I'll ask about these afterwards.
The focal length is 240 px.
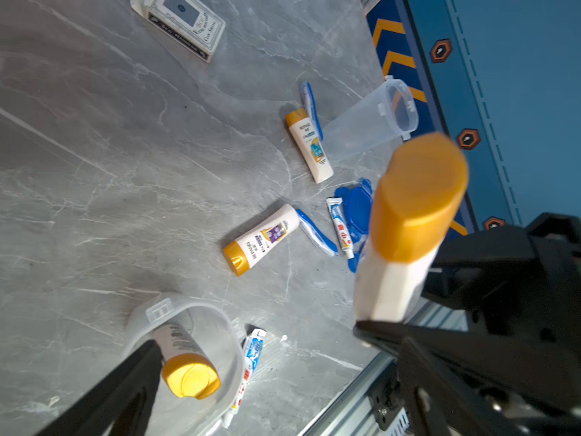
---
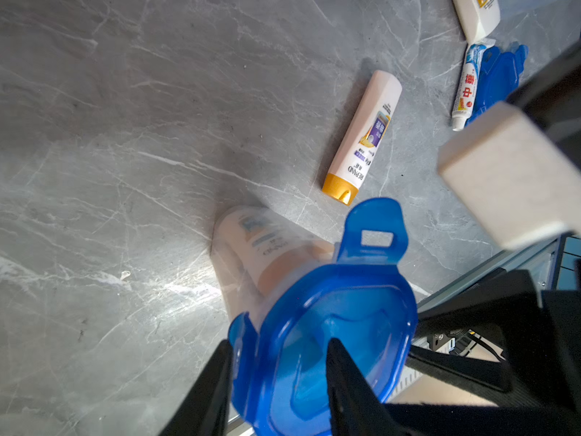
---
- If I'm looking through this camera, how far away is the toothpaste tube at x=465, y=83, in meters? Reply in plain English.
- About 0.298 meters.
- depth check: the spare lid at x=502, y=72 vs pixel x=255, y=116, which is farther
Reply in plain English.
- The farther one is the spare lid at x=502, y=72.
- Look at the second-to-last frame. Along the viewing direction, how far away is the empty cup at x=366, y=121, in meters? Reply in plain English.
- Estimated at 0.368 meters.
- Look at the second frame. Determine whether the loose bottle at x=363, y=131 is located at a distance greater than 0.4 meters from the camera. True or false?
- False.
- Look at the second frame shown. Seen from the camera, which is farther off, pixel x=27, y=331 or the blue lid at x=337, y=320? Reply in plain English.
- Pixel x=27, y=331.
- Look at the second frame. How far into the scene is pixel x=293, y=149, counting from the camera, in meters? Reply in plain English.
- 0.230 meters or so.
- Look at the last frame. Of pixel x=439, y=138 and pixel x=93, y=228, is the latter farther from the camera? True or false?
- False.
